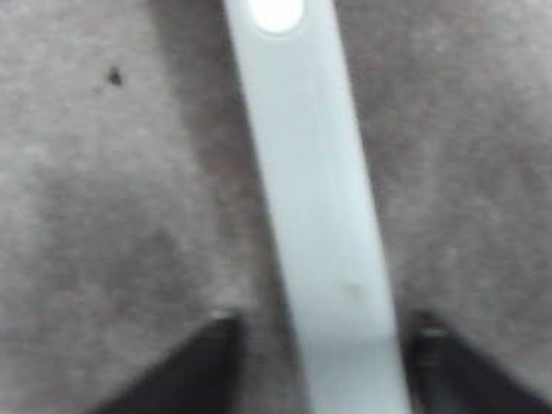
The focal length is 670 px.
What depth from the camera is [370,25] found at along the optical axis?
13.7 cm

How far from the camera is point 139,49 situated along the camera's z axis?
13.8cm

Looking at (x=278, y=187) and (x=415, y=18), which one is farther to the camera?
(x=415, y=18)

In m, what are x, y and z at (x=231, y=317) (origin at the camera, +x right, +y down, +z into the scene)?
(-0.009, 0.022, 0.137)

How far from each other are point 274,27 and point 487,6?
0.166 ft

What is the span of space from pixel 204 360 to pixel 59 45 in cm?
7.2

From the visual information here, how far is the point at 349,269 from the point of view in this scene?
0.116 meters

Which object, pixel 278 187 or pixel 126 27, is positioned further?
pixel 126 27

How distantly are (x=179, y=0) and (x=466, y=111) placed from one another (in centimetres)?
6.3

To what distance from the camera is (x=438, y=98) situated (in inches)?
5.39

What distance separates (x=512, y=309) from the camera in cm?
13.6

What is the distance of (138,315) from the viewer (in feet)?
0.450

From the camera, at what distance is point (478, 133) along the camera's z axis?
0.137 metres

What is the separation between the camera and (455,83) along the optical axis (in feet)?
0.449

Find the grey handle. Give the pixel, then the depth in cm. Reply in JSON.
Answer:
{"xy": [301, 139], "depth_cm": 11.6}

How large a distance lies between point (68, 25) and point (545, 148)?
100 mm

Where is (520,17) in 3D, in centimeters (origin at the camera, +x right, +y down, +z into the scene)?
(5.1, -4.0, 13.7)
